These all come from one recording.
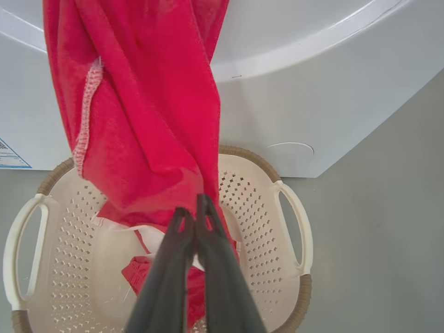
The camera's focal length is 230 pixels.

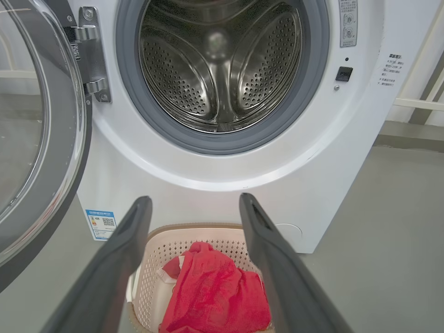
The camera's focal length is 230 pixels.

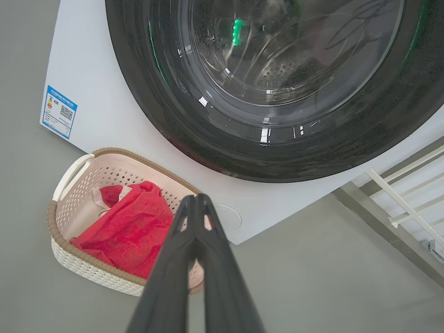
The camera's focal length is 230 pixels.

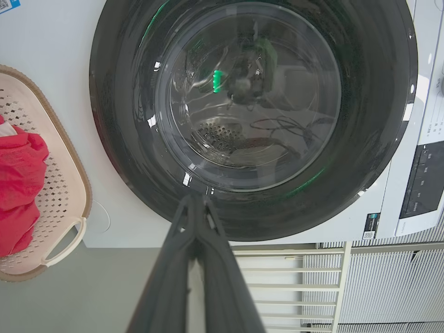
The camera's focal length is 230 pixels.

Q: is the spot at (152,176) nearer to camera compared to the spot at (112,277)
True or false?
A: true
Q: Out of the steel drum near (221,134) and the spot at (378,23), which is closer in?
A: the spot at (378,23)
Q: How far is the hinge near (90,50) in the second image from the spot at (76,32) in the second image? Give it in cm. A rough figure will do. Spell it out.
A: three centimetres
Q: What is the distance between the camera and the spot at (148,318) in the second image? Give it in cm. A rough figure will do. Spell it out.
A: thirty-seven centimetres
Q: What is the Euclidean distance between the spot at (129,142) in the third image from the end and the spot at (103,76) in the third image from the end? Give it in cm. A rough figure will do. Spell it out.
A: twelve centimetres
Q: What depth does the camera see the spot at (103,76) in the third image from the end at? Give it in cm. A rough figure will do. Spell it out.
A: thirty-three centimetres
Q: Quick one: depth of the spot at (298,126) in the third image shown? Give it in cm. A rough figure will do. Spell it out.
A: thirty-seven centimetres
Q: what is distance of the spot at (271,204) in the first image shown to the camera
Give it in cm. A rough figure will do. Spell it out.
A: thirty centimetres
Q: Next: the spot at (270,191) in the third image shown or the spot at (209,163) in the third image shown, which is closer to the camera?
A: the spot at (209,163) in the third image shown
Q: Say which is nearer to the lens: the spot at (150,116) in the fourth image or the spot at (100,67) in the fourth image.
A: the spot at (100,67) in the fourth image
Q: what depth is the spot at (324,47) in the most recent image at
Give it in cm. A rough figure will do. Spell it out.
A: thirty centimetres
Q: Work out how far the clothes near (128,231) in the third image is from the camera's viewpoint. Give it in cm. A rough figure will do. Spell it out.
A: thirty-six centimetres
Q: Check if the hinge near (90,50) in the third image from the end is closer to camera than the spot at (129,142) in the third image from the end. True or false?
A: true
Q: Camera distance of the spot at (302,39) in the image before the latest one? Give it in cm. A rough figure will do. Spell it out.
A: thirty-one centimetres
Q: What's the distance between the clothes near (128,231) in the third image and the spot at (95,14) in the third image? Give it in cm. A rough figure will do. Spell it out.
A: thirty-three centimetres
